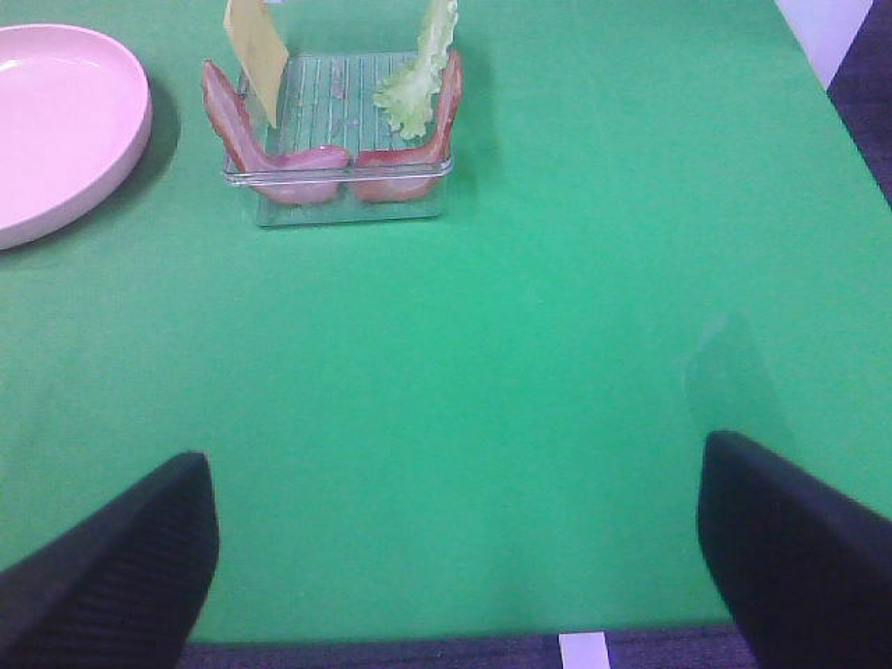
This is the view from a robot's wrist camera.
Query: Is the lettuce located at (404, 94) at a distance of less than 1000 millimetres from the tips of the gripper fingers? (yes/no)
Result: Yes
